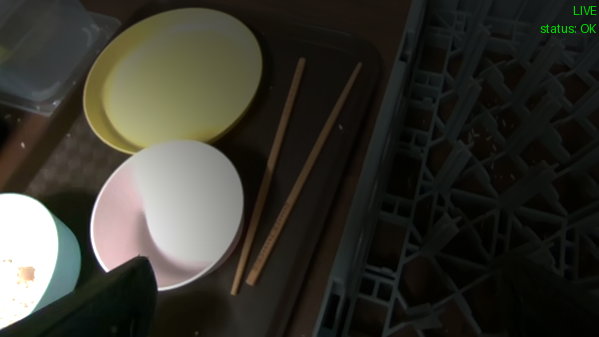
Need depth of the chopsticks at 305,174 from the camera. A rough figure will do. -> The chopsticks at 305,174 sits about 13 inches away.
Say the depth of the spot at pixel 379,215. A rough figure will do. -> Somewhere near 12 inches.
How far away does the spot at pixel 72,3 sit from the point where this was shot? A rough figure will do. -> About 16 inches from the camera.
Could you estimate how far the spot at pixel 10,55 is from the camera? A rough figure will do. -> Its depth is about 14 inches.
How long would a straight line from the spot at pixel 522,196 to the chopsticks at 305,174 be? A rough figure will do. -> Looks like 7 inches.
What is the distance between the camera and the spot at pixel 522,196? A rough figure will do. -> Around 10 inches.
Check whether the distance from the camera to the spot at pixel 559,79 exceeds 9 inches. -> yes
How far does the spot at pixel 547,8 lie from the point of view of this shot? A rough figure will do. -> Looks like 12 inches.
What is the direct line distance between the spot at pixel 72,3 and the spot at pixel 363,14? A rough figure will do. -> About 12 inches, straight-line.
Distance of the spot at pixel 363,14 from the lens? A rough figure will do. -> Depth: 16 inches.
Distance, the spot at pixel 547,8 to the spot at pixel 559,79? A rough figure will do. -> About 3 inches, straight-line.
